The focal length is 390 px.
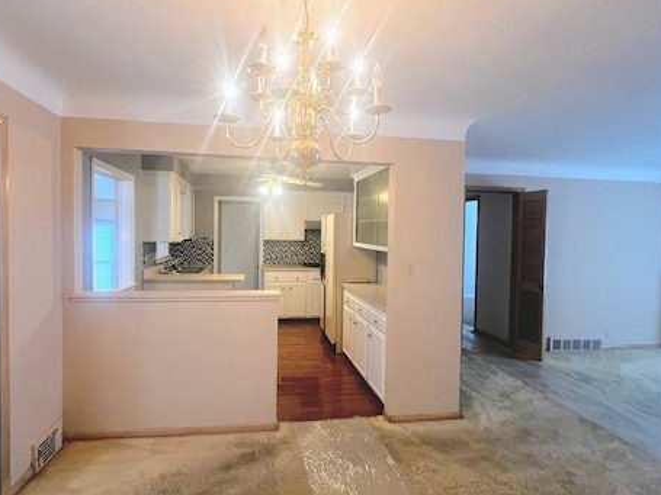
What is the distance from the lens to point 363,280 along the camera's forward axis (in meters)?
4.96

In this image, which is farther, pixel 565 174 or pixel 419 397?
pixel 565 174

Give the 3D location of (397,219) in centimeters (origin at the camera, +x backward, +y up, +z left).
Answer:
(-308, 22, -51)

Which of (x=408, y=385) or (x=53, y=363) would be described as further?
(x=408, y=385)

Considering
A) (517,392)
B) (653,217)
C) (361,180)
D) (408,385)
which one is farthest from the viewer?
(653,217)

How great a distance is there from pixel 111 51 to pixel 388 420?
122 inches

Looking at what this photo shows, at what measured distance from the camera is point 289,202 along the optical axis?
21.0 feet

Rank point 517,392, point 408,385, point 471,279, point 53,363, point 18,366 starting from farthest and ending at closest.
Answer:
point 471,279 > point 517,392 > point 408,385 > point 53,363 > point 18,366

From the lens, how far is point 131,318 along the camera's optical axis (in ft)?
8.88

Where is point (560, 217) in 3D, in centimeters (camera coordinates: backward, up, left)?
(-523, 40, -294)

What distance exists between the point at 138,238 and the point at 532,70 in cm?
362

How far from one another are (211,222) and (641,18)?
5.63 meters

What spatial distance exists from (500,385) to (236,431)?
8.52ft

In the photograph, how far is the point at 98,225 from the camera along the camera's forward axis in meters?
3.67

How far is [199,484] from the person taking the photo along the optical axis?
224 centimetres

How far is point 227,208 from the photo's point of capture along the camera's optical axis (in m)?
6.62

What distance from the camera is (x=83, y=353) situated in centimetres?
265

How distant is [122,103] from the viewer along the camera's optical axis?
259 cm

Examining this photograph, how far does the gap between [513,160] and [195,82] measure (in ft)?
12.9

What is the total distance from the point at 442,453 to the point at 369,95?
2422mm

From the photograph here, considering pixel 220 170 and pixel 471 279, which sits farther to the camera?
pixel 471 279

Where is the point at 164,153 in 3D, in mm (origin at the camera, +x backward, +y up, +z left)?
(-2733, 685, 1206)

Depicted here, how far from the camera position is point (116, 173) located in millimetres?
3452
